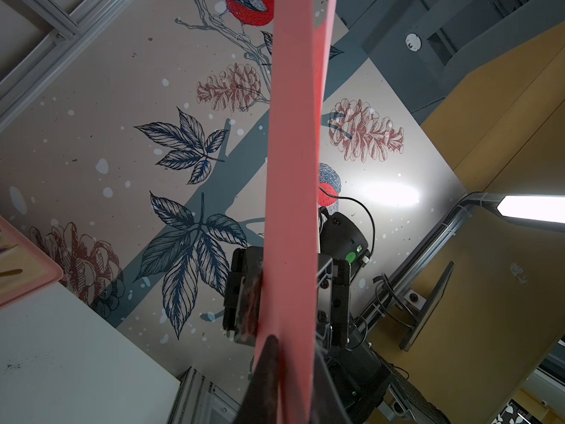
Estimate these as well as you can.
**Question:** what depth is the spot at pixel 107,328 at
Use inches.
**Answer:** 22.4 inches.

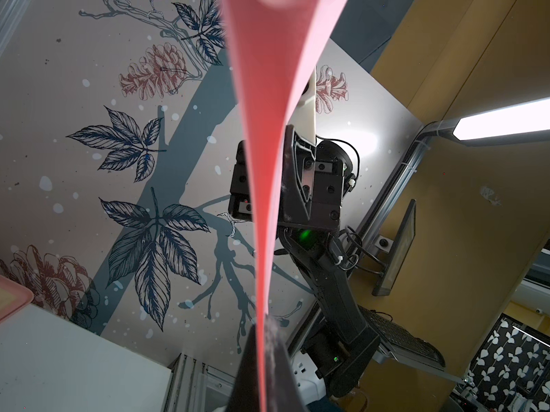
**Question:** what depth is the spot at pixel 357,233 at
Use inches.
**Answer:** 28.2 inches.

